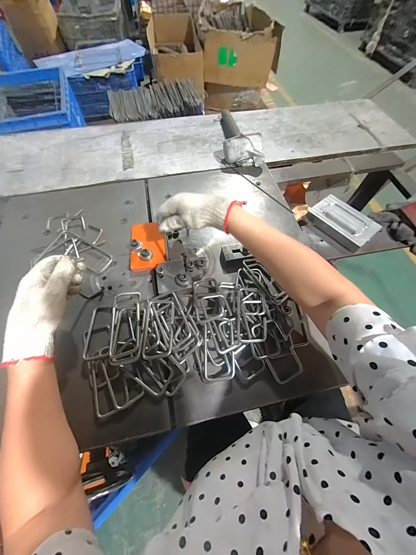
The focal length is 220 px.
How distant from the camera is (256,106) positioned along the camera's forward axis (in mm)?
2295

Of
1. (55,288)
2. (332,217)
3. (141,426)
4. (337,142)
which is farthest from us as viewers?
(337,142)

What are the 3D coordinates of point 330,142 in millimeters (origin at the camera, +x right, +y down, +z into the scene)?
(415, -458, 736)

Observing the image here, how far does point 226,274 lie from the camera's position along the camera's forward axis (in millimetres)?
470

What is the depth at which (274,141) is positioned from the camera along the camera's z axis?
0.725 m

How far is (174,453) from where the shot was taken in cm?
99.1

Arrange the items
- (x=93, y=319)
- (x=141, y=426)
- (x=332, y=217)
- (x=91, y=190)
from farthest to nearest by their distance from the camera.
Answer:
1. (x=91, y=190)
2. (x=332, y=217)
3. (x=93, y=319)
4. (x=141, y=426)

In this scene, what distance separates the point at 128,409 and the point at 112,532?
103.1 centimetres

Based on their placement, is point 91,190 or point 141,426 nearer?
point 141,426

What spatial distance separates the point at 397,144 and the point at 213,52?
6.374ft

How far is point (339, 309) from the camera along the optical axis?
11.45 inches

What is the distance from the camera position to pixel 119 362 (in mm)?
358

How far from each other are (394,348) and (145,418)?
35.1 cm

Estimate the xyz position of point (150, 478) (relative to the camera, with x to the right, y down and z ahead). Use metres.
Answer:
(-0.249, 0.879, 0.948)

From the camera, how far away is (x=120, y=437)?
33.3 cm

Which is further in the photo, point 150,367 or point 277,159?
point 277,159

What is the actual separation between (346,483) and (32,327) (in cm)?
40.4

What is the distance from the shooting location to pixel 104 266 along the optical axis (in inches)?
18.63

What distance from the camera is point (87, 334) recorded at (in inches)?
15.79

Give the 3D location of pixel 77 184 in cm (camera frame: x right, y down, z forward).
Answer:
(-36.1, -25.7, 59.9)

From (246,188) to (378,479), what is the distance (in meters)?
0.583

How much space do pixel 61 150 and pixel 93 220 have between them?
1.118ft

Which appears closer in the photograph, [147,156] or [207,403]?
[207,403]
